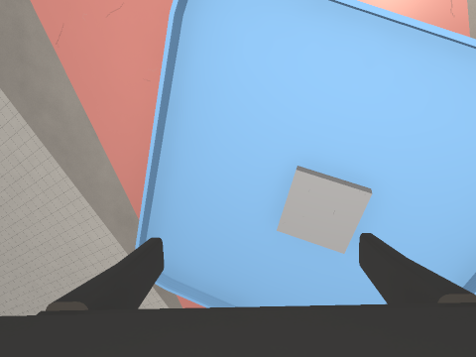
the spot at pixel 65,75 along-axis offset from the jaw tips - 10.2 centimetres
gripper nearer the tray at 353,118 vs the tile at 323,209 - the tile
sideways alignment to the spot at pixel 65,75 - 14.7 centimetres to the left
the spot at pixel 65,75 up/down offset (gripper frame) - 9.8 centimetres up
forward distance from the gripper tips along the tool axis to the spot at pixel 391,233 - 6.8 centimetres
